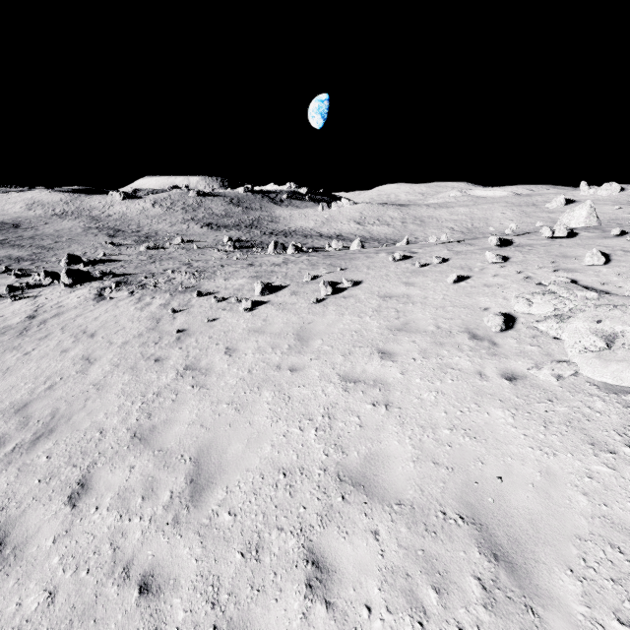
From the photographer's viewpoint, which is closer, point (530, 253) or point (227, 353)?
point (227, 353)

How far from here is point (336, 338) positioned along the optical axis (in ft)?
26.3

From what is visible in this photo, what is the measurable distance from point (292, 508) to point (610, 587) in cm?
334

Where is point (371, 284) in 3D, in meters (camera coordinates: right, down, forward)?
(1.98, -1.05, 10.99)

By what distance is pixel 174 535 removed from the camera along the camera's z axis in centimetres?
421

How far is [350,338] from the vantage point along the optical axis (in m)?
7.89

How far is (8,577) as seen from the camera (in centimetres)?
405

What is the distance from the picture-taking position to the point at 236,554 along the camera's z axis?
3871 mm

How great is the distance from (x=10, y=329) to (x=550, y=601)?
715 inches

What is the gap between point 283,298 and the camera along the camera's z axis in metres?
11.6

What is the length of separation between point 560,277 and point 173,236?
58234 millimetres

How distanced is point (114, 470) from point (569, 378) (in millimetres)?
7750

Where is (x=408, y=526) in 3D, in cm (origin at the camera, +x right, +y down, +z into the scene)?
(112, 254, 379)

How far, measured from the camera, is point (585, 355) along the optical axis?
5188mm

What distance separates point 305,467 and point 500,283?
736 cm

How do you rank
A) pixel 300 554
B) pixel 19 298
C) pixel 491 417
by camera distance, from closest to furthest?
1. pixel 300 554
2. pixel 491 417
3. pixel 19 298

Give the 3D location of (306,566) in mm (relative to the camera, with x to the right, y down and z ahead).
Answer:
(-97, 2902, 3635)

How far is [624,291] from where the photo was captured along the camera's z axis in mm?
7035

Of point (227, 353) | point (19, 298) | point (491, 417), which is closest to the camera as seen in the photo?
point (491, 417)

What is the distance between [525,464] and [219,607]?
404 centimetres

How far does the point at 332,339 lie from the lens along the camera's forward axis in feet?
26.3

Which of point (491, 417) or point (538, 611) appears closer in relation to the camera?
point (538, 611)

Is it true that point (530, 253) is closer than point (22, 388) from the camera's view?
No
